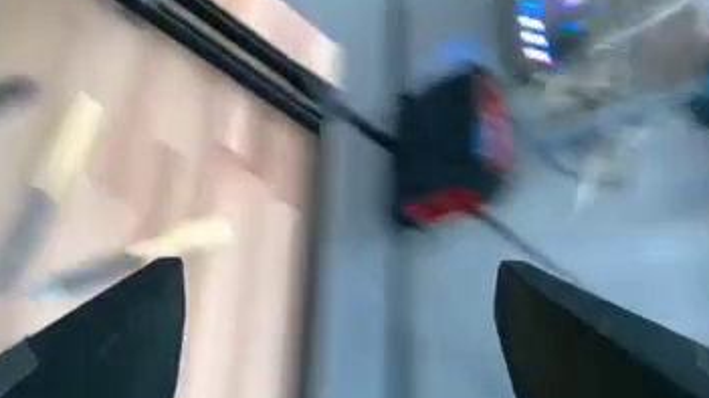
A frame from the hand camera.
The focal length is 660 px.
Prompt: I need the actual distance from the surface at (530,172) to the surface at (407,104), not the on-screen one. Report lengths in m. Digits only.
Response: 1.110

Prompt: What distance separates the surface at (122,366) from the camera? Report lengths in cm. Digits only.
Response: 7.3

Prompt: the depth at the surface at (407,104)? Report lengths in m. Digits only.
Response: 2.413

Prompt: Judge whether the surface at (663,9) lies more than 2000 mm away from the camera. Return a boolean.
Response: True

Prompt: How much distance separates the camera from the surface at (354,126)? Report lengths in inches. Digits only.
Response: 90.5

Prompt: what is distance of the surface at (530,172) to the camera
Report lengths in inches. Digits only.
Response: 129.3

